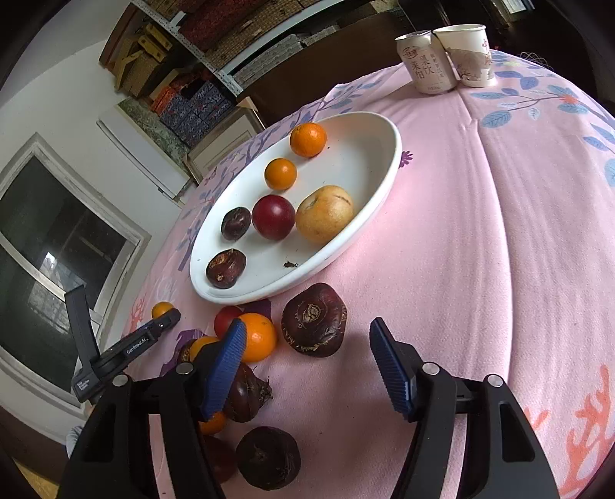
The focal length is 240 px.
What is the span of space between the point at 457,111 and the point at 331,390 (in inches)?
11.07

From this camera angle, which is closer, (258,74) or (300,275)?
(300,275)

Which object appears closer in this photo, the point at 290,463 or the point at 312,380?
the point at 290,463

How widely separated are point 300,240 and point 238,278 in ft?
0.226

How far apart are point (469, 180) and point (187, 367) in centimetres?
19.7

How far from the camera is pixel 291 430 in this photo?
0.117 m

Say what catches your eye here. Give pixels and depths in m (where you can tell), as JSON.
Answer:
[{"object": "large dark chestnut-like fruit", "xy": [314, 319], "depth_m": 0.132}, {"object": "can", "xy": [427, 63]}, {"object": "paper cup", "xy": [471, 54]}, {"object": "white oval plate", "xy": [369, 154], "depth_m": 0.207}]

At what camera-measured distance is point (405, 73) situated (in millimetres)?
299

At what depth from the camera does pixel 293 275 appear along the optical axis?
0.441 feet

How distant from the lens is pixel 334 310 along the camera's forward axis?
13.1 cm

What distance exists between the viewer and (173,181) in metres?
1.305

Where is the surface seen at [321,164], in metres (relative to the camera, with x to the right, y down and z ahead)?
(0.014, -0.112, 0.255)

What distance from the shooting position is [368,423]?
0.318 ft

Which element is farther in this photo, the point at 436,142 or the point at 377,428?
the point at 436,142

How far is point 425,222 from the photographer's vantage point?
0.469 ft

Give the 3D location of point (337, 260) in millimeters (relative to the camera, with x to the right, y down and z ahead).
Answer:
(20, -1, 171)

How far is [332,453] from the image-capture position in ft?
0.313

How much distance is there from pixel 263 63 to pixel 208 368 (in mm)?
1277
